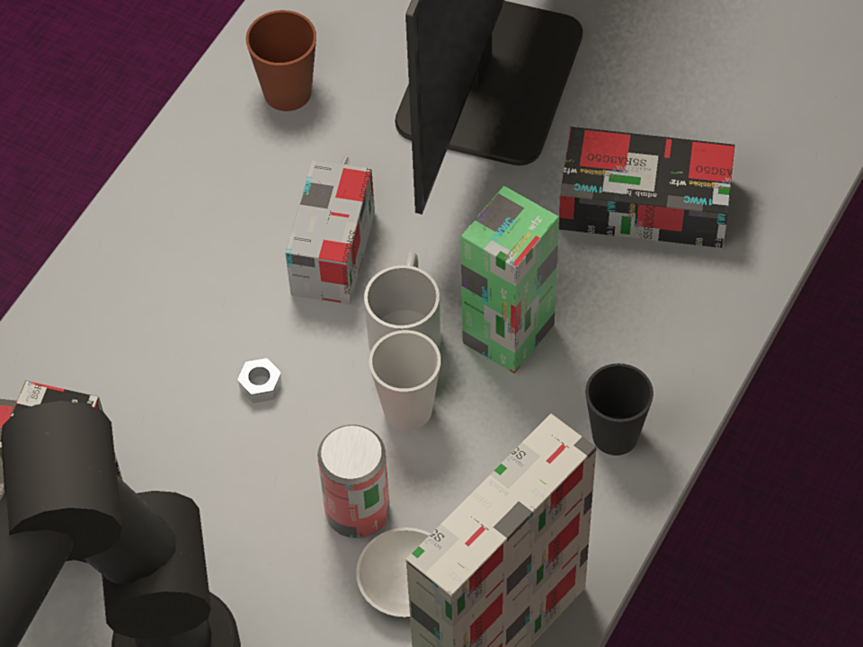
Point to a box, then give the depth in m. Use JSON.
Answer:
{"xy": [509, 279], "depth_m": 2.251}

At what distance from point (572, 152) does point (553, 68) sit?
169 millimetres

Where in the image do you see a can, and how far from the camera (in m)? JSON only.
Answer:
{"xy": [354, 481], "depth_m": 2.195}

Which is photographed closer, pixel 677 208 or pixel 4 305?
pixel 677 208

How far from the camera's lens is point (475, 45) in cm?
245.2

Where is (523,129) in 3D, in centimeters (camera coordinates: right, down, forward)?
(10.3, -21.6, 255.3)

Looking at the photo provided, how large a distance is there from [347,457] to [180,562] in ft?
0.801

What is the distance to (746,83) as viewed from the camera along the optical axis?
259.4 cm

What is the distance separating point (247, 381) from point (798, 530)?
986 millimetres

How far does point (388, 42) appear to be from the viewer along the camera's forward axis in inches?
103.83

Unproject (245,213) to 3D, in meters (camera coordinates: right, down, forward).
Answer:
(-0.204, -0.121, 2.513)

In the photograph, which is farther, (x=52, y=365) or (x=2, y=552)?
(x=52, y=365)

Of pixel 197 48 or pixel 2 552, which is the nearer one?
pixel 2 552

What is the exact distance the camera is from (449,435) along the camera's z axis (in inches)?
92.82

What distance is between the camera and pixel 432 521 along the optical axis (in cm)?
230.5

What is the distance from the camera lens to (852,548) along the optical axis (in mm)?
3038

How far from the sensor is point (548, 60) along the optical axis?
2605mm

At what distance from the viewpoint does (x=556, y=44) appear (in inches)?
103.05

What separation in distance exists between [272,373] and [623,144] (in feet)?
1.493
